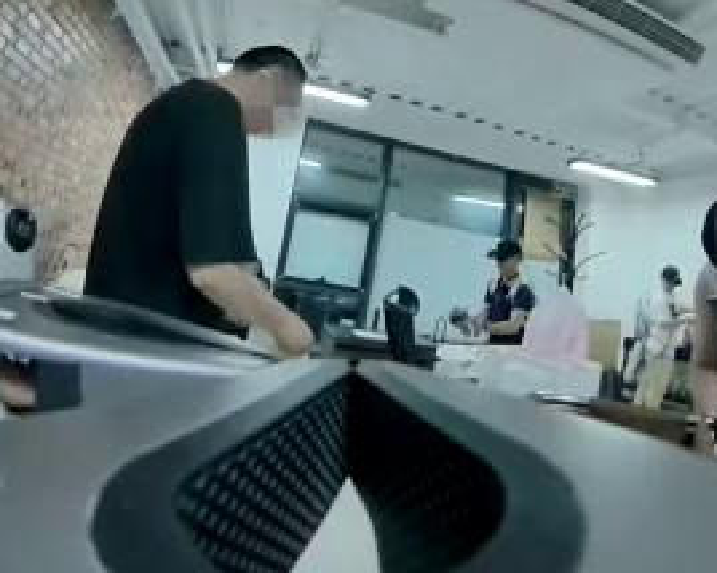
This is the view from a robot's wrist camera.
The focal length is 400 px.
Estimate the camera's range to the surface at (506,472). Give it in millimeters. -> About 78 millimeters
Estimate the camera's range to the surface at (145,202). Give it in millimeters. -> About 688 millimeters
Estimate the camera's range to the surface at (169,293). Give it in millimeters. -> About 733 millimeters
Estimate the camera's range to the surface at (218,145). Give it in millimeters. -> About 682 millimeters
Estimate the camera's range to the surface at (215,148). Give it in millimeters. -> About 680 millimeters
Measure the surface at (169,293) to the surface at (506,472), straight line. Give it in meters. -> About 0.752 meters
